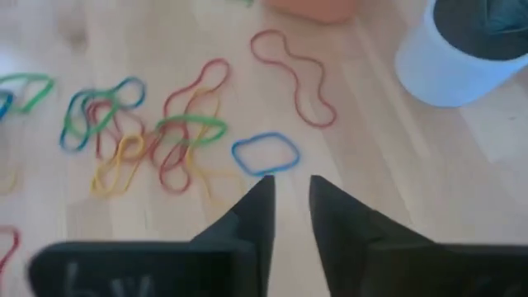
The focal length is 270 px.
1. Tell me how much farther the gripper must advance to line up with the plant pot seen at (x=328, y=11). Report lengths in m. Roughly is fine.
It's 0.24 meters.
2. If we only count the gripper's forward direction, how far is the white pot seen at (x=448, y=77) from the fingertips? Report lengths in m. Roughly is fine.
About 0.15 meters.
3. Find the left/right offset of the white pot seen at (x=448, y=77) relative to the tips of the gripper. Report lengths in m. Roughly is fine.
Probably 0.16 meters right.
4. is the plant pot seen at (x=328, y=11) more right than the gripper fingers
Yes.
